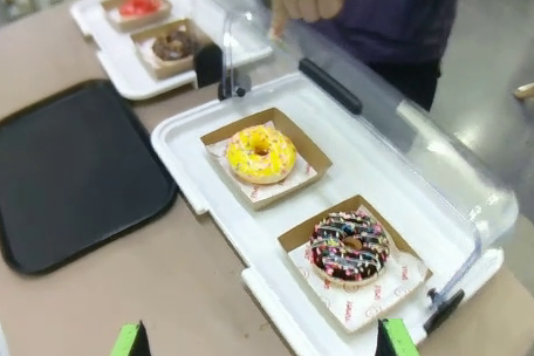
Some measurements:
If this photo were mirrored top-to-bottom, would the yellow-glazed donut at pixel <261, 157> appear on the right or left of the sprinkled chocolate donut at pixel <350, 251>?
Left
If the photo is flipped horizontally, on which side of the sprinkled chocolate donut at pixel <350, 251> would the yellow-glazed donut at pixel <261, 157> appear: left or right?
Right
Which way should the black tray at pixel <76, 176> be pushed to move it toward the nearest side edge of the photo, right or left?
Left
